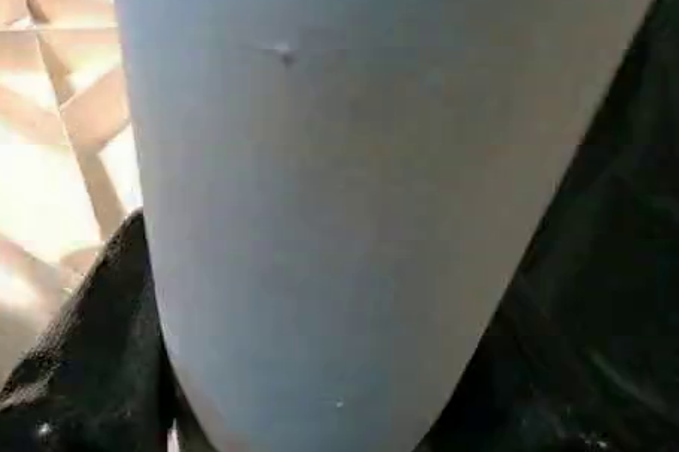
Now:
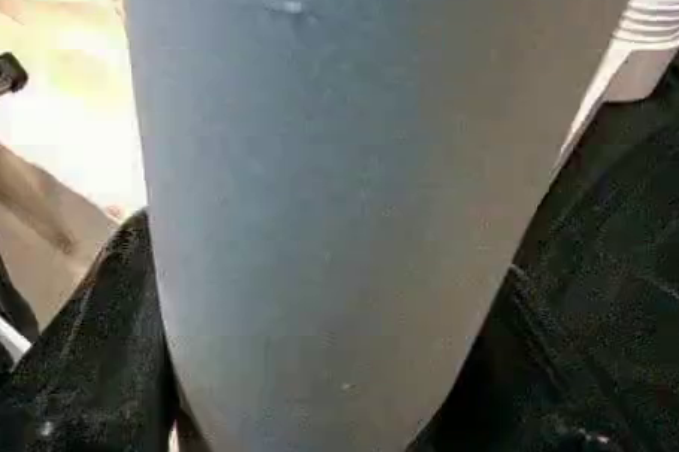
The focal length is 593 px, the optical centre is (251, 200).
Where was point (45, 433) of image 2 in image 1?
on the gripper
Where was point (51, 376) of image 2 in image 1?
on the gripper
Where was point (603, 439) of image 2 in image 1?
on the gripper
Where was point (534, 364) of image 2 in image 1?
on the gripper
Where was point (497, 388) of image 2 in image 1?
on the gripper
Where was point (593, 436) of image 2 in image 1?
on the gripper
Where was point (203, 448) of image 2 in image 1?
on the gripper
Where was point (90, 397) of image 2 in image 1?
on the gripper
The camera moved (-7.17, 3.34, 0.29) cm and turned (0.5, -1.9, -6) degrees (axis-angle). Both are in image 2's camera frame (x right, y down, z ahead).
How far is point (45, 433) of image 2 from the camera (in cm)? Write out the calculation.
Same point in image 1: it moves with the camera, so can't triangulate
Estimated depth ≈ 5.8 cm
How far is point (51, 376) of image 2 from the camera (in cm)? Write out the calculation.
Same point in image 1: it moves with the camera, so can't triangulate
Estimated depth ≈ 6.4 cm
